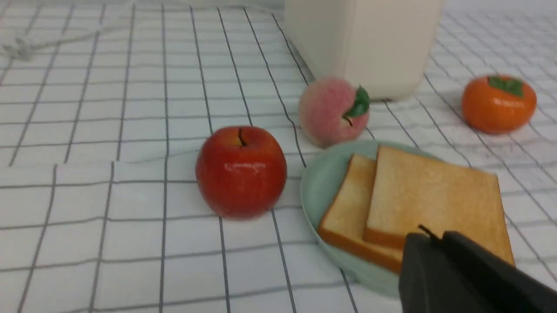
deeper object, point (413, 60) vs the toast at (430, 199): point (413, 60)
lens-to-point (305, 126) distance (centimetres): 42.9
more distant of point (217, 199) / point (166, 141): point (166, 141)
straight-line distance the toast at (430, 199) to point (166, 141) (centimetres): 27.8
lens-to-point (402, 44) distance (centimetres): 46.0
more distant: point (291, 140) or point (105, 223): point (291, 140)
